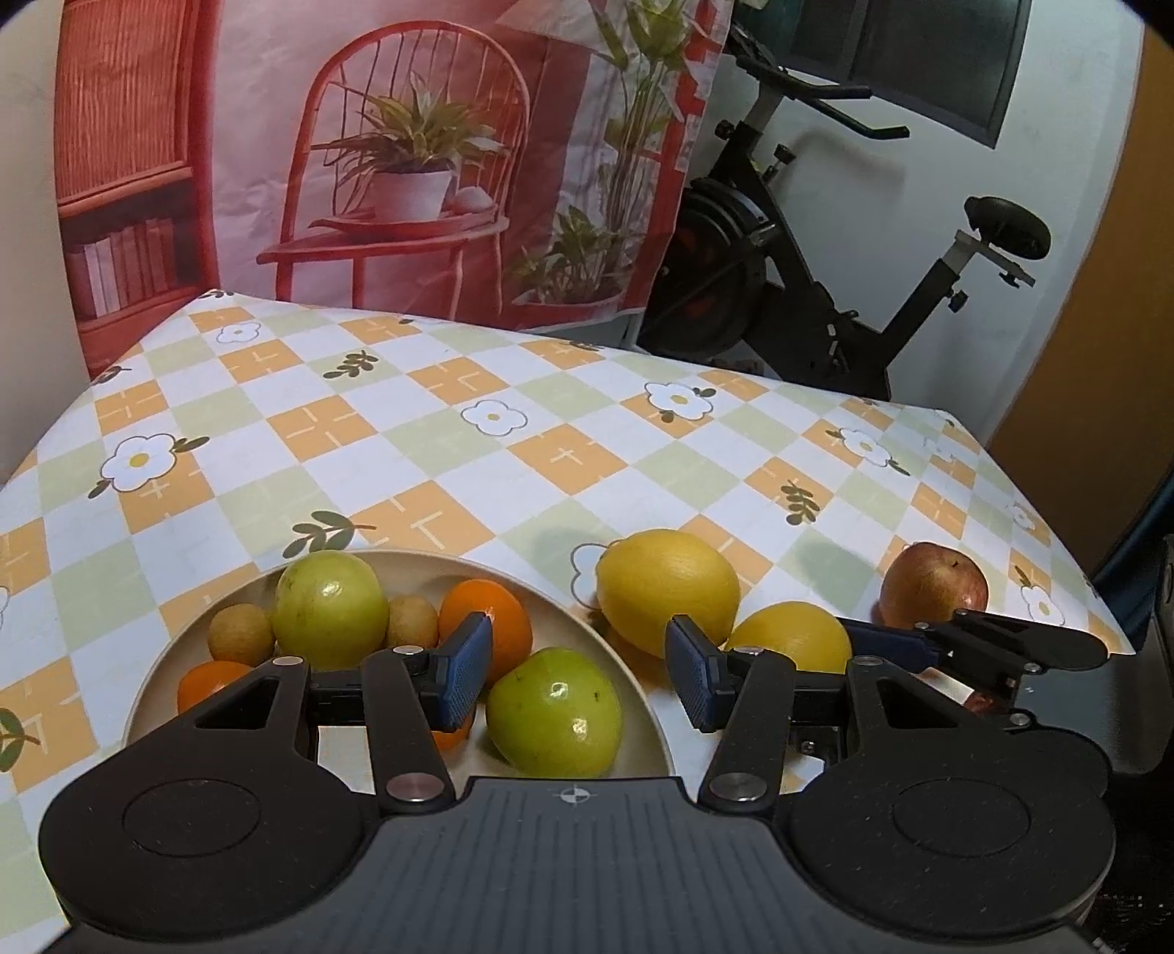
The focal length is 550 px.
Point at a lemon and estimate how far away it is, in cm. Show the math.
Location: (658, 574)
Opposite edges: (599, 605), (736, 576)
Span in pixels = sqrt((736 - 599)^2 + (605 - 576)^2) = 140 px
Actual span: about 5.9 cm
Depth = focal length * actual span / span in pixels = 550 * 5.9 / 140 = 23.2 cm
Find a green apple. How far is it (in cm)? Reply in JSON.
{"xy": [552, 713], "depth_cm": 16.6}
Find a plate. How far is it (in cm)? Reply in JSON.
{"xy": [405, 571], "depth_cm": 22.3}
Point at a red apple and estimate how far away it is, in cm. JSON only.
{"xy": [931, 581], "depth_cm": 24.3}
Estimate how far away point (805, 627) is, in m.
0.20
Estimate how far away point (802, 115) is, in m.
1.18
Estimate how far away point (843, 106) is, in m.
1.08
